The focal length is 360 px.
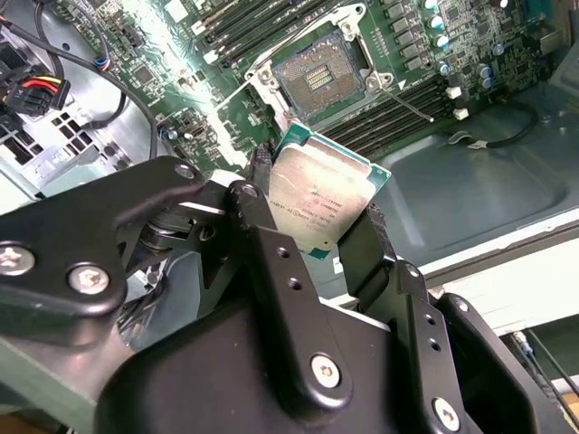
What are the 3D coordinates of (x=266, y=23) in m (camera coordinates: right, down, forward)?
(-0.016, -0.141, 0.262)

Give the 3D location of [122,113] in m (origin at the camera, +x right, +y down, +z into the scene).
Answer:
(-0.149, -0.091, 0.319)

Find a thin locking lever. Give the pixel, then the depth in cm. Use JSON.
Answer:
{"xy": [416, 110], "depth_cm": 29.7}

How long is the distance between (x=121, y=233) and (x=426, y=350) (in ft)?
0.247

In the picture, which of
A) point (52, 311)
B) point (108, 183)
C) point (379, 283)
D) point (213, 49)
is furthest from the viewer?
point (213, 49)

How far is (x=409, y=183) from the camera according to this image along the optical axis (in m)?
0.286

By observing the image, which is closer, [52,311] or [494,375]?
[52,311]

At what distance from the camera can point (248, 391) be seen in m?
0.062

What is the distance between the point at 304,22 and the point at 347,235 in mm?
187

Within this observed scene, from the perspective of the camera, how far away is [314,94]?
291 mm

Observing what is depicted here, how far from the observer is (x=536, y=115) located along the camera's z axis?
25.4cm

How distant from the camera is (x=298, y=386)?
0.060 m

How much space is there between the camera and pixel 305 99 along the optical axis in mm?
293

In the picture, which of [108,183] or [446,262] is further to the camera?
[446,262]

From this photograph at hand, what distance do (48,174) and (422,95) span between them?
0.983 feet

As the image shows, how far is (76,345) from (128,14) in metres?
0.276

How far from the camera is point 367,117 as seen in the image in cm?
30.0

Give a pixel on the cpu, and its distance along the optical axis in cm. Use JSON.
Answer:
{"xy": [320, 201], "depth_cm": 14.5}

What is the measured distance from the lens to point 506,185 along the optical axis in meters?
0.230
